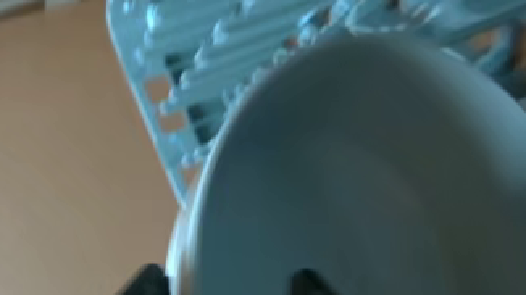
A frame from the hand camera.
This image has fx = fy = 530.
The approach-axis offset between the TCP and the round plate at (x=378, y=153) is 6.3 centimeters.
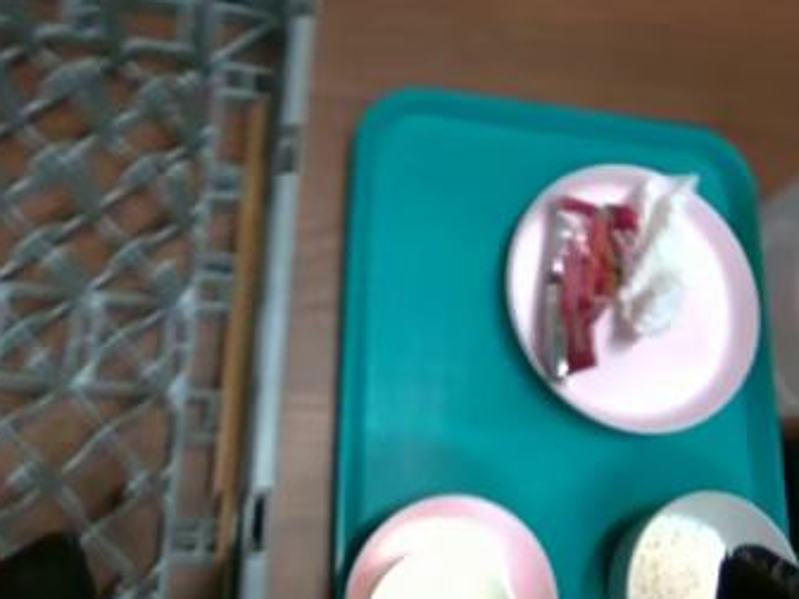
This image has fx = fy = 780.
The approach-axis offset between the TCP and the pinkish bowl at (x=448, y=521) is 26.4 centimeters.
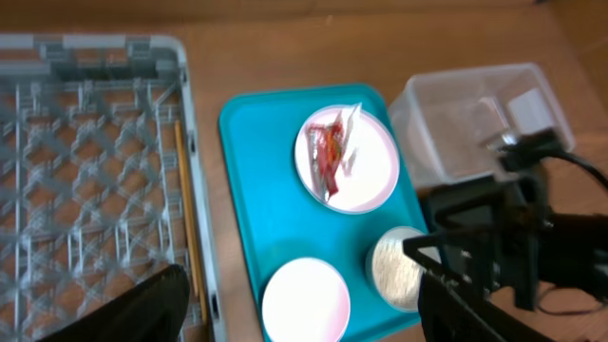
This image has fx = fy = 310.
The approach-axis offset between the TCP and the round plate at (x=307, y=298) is 23.7 centimeters.
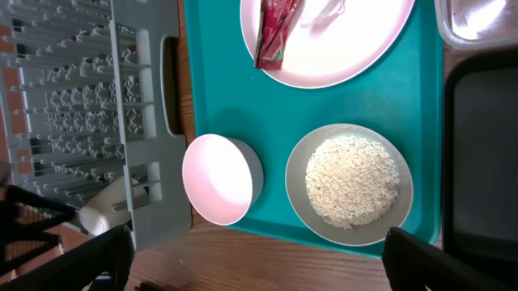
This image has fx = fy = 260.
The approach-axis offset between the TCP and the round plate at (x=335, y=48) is 22.3 centimeters.
